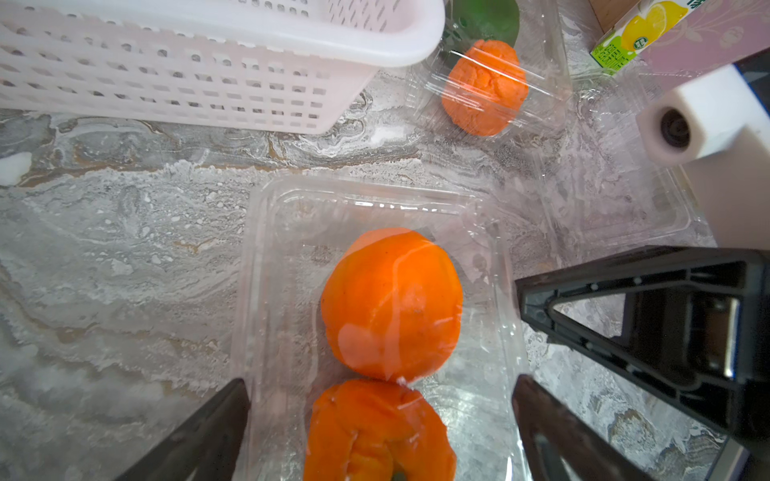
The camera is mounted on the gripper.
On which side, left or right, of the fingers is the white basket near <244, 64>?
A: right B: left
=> B: left
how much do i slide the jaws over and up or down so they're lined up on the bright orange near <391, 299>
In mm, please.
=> right 4 millimetres and up 11 millimetres
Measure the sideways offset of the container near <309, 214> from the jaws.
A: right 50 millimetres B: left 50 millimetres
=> B: left 50 millimetres
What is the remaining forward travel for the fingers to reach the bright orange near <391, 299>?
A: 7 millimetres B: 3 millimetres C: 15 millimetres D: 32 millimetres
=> D: 32 millimetres
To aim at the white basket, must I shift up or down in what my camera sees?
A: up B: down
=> A: up
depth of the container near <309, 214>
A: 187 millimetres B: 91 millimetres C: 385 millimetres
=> A: 187 millimetres
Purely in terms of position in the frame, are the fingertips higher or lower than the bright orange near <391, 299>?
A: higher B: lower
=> B: lower
